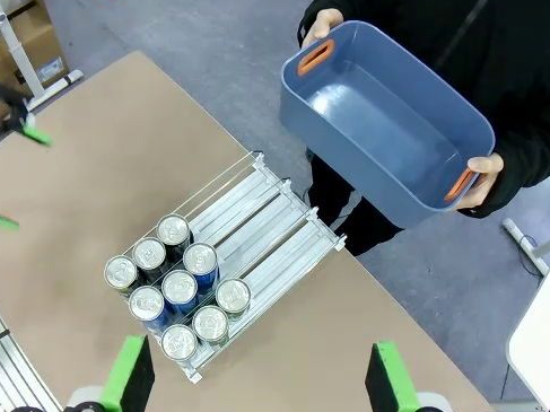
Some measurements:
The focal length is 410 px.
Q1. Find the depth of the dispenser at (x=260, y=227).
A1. 30.1 in

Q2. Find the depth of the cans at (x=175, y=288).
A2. 22.1 in

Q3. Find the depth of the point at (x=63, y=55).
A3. 70.6 in

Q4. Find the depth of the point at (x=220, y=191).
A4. 31.1 in

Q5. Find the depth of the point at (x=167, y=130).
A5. 32.8 in

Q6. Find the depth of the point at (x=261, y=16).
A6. 88.1 in

